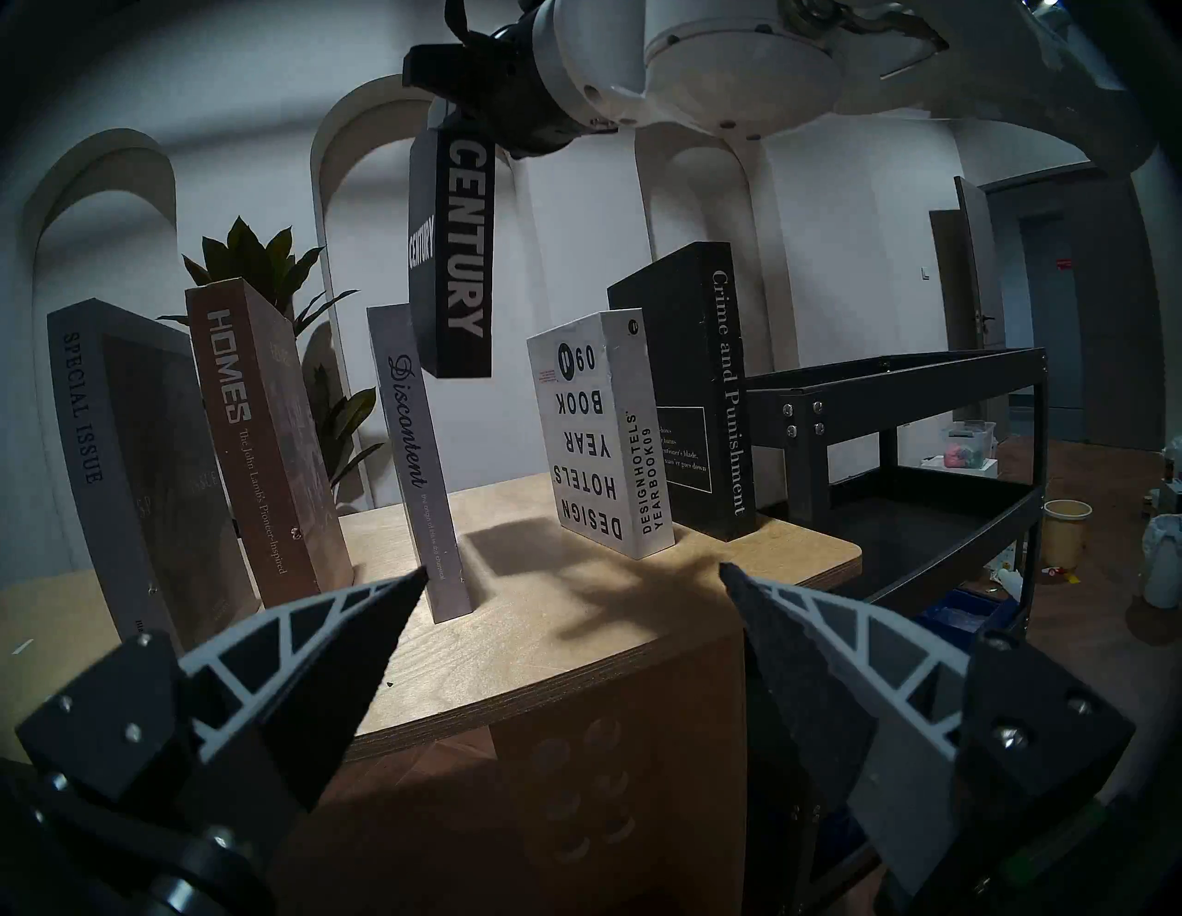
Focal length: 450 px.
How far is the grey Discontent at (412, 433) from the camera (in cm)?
33.6
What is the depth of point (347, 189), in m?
1.607
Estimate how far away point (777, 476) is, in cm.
243.6
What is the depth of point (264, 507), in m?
0.285
